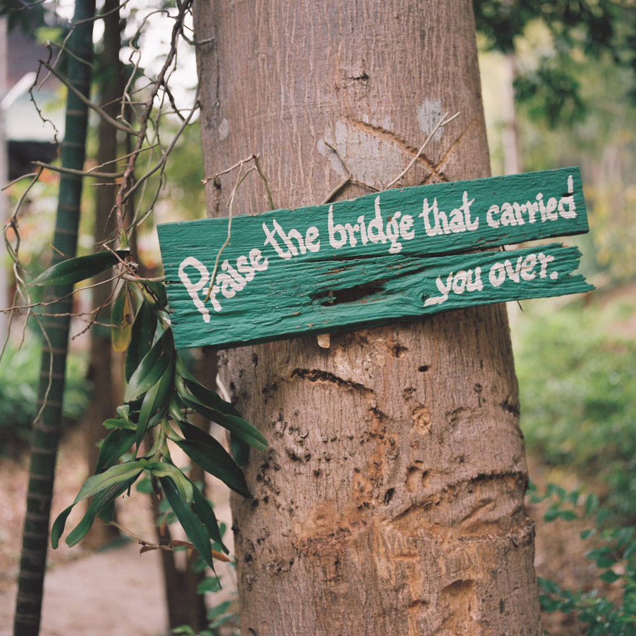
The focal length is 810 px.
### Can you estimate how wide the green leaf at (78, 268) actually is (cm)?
It measures about 3.2 centimeters.

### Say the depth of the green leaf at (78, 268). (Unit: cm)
Close to 115.7 centimeters.

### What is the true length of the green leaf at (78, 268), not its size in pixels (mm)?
Around 150 millimeters, longest side.

